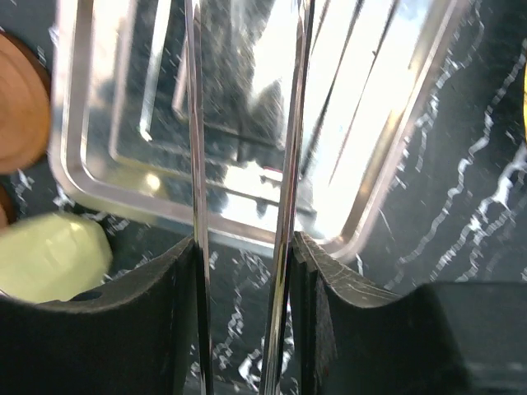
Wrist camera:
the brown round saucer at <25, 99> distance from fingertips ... 8in
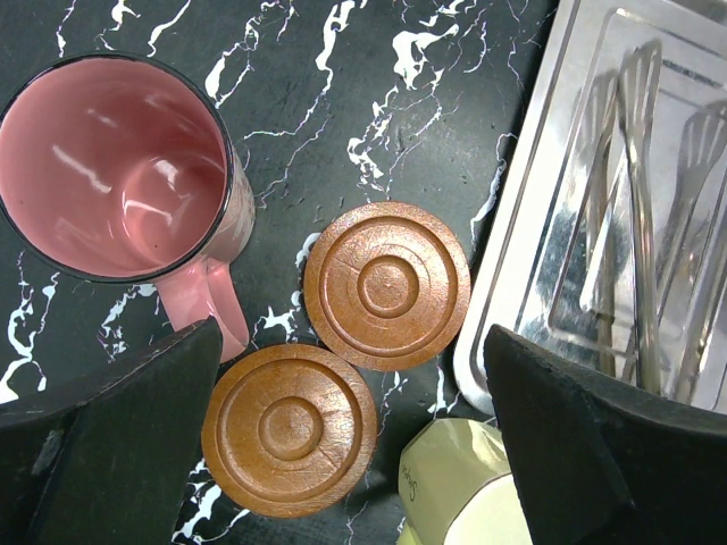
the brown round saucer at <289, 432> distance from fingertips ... 6in
